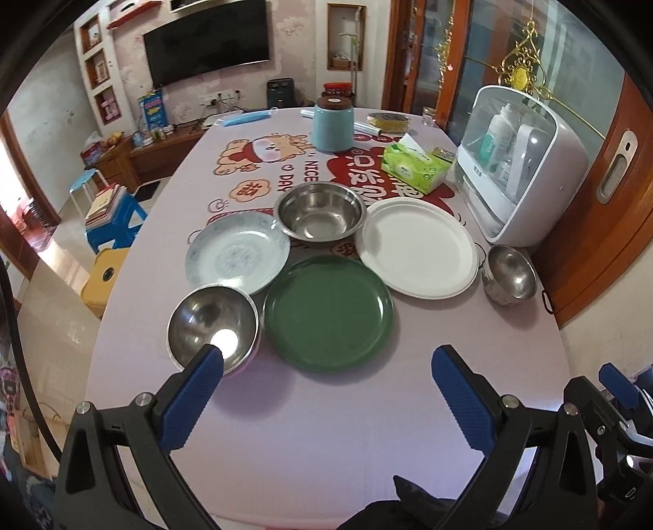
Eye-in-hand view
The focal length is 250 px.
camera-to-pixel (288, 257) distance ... 41 cm
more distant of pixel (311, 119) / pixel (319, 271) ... pixel (311, 119)
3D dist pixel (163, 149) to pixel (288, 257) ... 214 cm
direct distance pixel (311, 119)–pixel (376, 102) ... 136 cm
